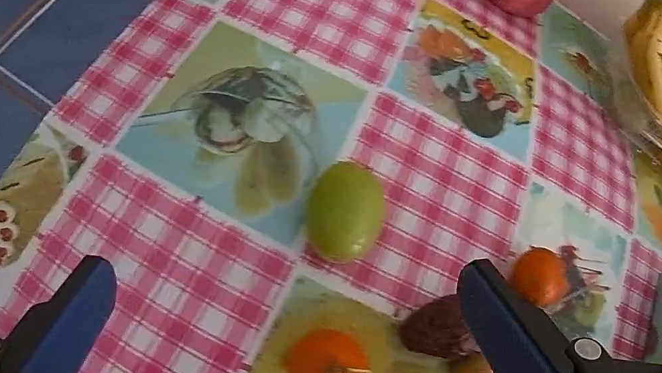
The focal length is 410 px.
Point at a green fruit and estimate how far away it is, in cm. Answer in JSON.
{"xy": [345, 210], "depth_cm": 18.6}
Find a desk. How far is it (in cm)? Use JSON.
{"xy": [168, 310], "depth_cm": 18.3}
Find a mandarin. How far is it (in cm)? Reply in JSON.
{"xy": [328, 364], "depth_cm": 15.6}
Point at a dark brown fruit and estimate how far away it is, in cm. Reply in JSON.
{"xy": [433, 327], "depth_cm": 17.5}
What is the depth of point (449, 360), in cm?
18.8
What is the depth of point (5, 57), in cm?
23.5
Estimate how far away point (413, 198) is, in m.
0.231
